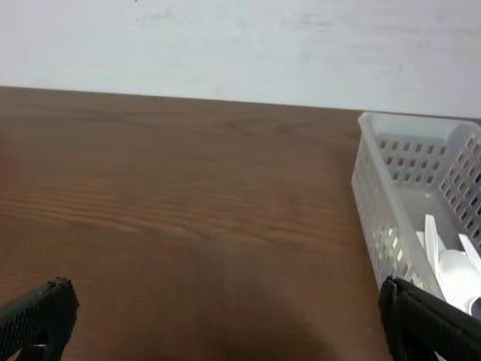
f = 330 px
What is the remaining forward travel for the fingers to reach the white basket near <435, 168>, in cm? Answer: 28.1 centimeters.
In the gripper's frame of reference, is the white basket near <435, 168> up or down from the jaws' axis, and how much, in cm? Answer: Down: 8.4 centimeters.
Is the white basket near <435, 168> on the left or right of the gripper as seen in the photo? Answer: Right.
